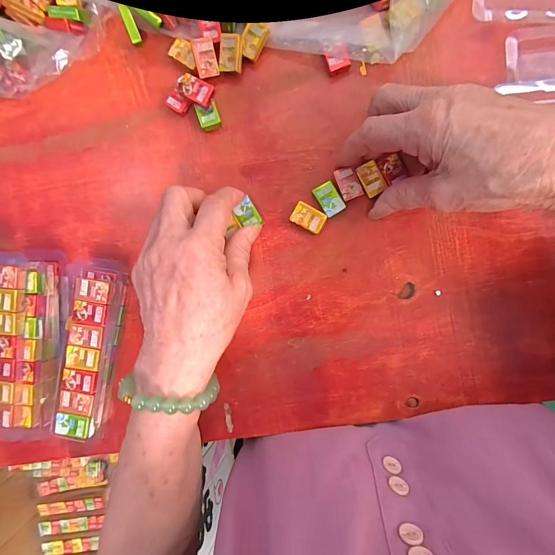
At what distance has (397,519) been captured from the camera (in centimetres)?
18.4

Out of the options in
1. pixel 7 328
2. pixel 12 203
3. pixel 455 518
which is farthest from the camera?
pixel 12 203

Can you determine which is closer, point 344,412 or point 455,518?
point 455,518

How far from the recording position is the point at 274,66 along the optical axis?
25.3cm

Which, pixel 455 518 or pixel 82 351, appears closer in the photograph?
pixel 455 518

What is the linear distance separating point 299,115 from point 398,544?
0.962ft

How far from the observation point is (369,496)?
193 mm

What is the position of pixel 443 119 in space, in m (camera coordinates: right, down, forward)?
(0.091, -0.086, 0.171)

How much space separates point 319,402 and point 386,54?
0.898 ft

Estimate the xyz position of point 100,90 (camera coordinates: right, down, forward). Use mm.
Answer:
(-151, -159, 267)

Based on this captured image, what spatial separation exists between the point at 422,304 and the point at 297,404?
0.129 meters

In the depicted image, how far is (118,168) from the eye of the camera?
26.7 cm

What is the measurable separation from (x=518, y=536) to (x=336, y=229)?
207 millimetres

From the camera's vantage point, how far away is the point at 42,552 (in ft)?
1.847

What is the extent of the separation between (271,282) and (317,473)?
140 mm

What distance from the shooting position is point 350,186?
0.242 metres

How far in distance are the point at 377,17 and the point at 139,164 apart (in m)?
0.219

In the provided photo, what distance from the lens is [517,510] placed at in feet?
0.549

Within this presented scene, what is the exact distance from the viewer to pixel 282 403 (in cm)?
25.9

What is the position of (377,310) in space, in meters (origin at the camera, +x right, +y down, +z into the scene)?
(0.080, 0.026, 0.250)

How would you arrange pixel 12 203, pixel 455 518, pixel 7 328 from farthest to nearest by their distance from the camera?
pixel 12 203, pixel 7 328, pixel 455 518

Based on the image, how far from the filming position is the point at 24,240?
0.274 metres

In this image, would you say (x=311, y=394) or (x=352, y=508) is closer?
(x=352, y=508)
